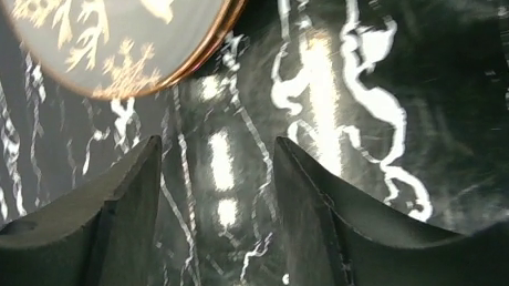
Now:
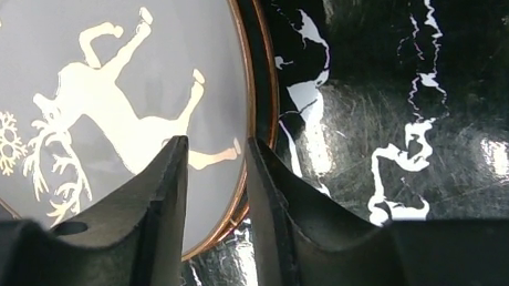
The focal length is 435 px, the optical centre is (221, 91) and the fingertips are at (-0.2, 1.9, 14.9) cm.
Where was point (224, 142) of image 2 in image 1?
out of view
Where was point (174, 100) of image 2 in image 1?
out of view
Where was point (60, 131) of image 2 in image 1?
out of view
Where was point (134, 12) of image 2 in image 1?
out of view
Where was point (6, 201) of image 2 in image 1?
[32, 51]
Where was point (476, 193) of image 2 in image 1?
[434, 7]
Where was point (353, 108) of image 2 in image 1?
out of view
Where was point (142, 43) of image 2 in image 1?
out of view
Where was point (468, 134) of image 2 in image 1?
out of view
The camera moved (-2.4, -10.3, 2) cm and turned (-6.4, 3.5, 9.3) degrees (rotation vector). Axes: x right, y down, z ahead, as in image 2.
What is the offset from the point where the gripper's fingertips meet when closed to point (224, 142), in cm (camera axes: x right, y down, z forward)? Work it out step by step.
Same point in image 1: out of view, so can't triangulate
Depth ≈ 15.7 cm
Right of the camera = (x - centre x) × depth / focal length = (224 - 221) × 15.7 / 435 = 0.1 cm
Down from the camera = (y - centre y) × depth / focal length = (142 - 91) × 15.7 / 435 = 1.8 cm
Offset = (right, down, depth) - fingertips = (0.1, 1.8, 15.7) - (-0.2, 1.9, 14.9) = (0.3, -0.1, 0.8) cm
If I closed now, would that point be between the fingertips? maybe
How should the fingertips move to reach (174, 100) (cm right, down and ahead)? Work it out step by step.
Same point in image 1: out of view, so can't triangulate
Depth ≈ 16.8 cm
Right of the camera = (x - centre x) × depth / focal length = (174 - 221) × 16.8 / 435 = -1.8 cm
Down from the camera = (y - centre y) × depth / focal length = (100 - 91) × 16.8 / 435 = 0.3 cm
Offset = (right, down, depth) - fingertips = (-1.8, 0.3, 16.8) - (-0.2, 1.9, 14.9) = (-1.6, -1.6, 1.9) cm
If I closed now, would that point be between the fingertips? no
